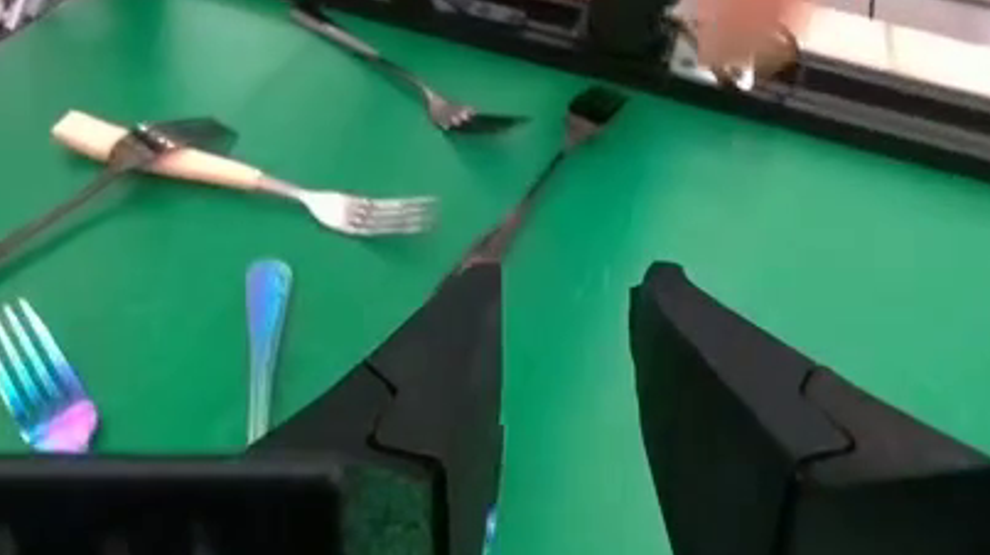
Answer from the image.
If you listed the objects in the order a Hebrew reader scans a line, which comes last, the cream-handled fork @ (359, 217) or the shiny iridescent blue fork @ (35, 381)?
the shiny iridescent blue fork
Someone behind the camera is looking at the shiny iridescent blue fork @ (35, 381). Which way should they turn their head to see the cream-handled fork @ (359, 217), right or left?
right
